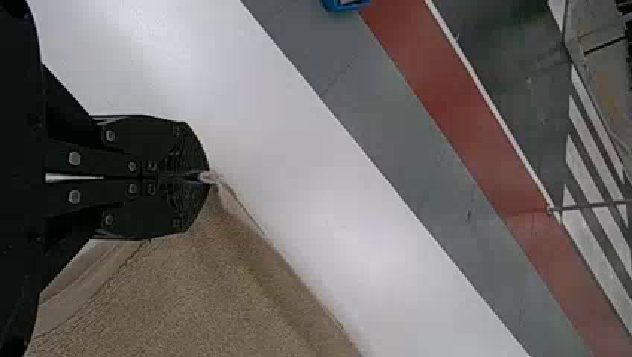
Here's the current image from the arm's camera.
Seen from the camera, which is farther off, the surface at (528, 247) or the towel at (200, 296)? The surface at (528, 247) sits farther back.
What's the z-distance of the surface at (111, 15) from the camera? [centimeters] 27.1 cm from the camera.
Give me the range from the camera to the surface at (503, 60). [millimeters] Its depth is about 3190 mm.
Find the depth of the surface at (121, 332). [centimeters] Roughly 23.7 cm from the viewpoint.
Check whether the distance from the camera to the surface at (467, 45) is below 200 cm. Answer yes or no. No
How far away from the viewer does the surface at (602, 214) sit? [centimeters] Looks like 423.5 cm.
